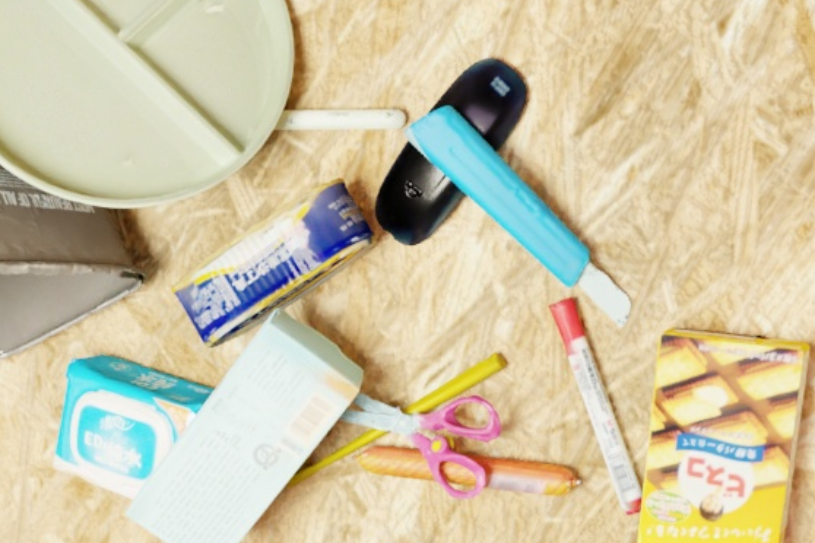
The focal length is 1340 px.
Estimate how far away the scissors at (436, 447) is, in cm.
89.9
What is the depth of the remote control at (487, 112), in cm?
86.6
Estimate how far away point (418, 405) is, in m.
0.917
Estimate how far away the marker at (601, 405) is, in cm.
86.1
